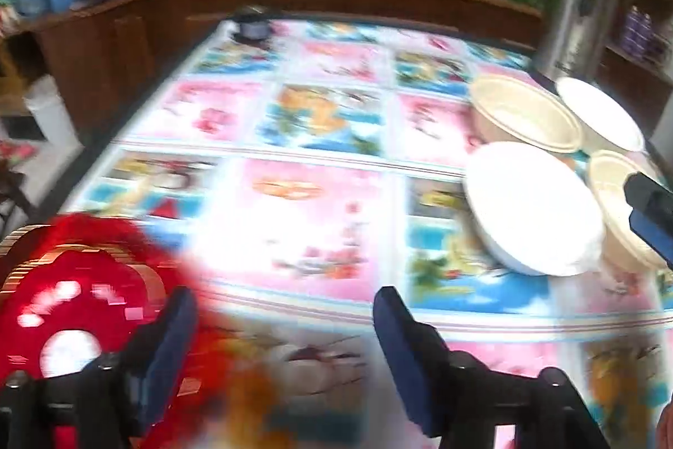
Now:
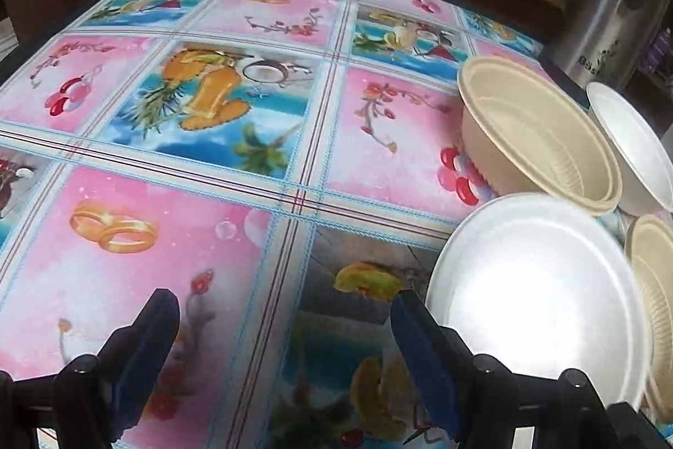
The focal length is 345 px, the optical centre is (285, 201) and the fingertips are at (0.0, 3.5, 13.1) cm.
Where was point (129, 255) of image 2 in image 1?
[306, 200]
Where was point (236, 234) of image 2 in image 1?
[365, 183]
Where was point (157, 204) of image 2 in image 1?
[313, 174]
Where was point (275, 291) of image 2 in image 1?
[395, 208]
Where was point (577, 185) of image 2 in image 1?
[553, 140]
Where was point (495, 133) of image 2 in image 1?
[497, 120]
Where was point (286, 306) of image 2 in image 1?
[402, 214]
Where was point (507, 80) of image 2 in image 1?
[502, 88]
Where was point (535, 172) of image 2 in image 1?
[525, 136]
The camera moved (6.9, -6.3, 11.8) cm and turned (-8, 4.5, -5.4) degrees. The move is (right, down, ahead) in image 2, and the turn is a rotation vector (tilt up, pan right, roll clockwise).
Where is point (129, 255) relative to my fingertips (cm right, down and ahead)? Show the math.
Match in image 1: (306, 200)
Lens distortion: too large to triangulate
Depth ≈ 14.9 cm
Right of the camera ≈ -7.3 cm
Down from the camera ≈ 2.5 cm
From the fingertips = (right, down, depth) − fingertips = (-7.3, 2.5, 14.9) − (0.0, 3.5, 13.1) = (-7.3, -1.0, 1.8) cm
Between the fingers? no
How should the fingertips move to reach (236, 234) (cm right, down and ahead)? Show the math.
Match in image 1: (365, 183)
Lens distortion: small
Corrected for the turn = (365, 183) rotated by (8, -4.5, 5.4) degrees = (342, 141)
Shift in x = 342 − 236 = 106 px
Pixels from centre = 342 − 285 = 57 px
Depth = (focal length × move right − pixels from centre × move ahead) / shift = (345 × 6.9 − 57 × 11.8) / 106 = (2380.5 − 672.6) / 106 = 1707.9 / 106 = 16.1 cm
Right of the camera = (x − centre x) × depth / focal length = (236 − 285) × 16.1 / 345 = -2.3 cm
Down from the camera = (y − centre y) × depth / focal length = (234 − 201) × 16.1 / 345 = 1.5 cm
From the fingertips = (right, down, depth) − fingertips = (-2.3, 1.5, 16.1) − (0.0, 3.5, 13.1) = (-2.3, -2.0, 3.0) cm
Between the fingers? no
